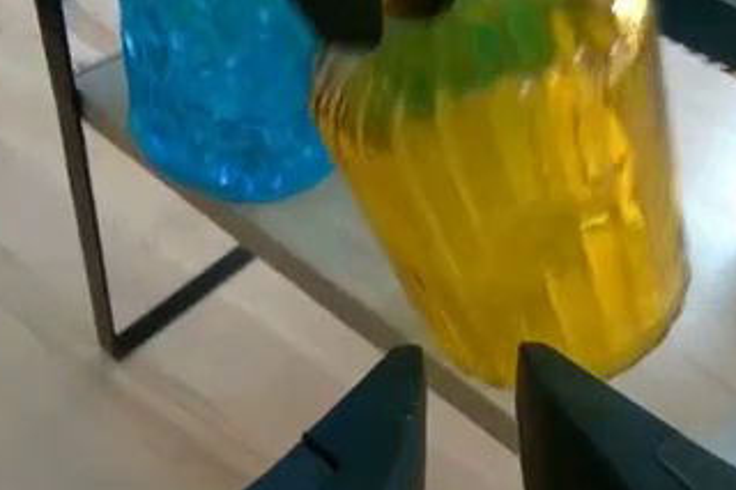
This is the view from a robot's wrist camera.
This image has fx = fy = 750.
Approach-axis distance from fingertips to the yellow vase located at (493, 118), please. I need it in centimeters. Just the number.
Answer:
1.5
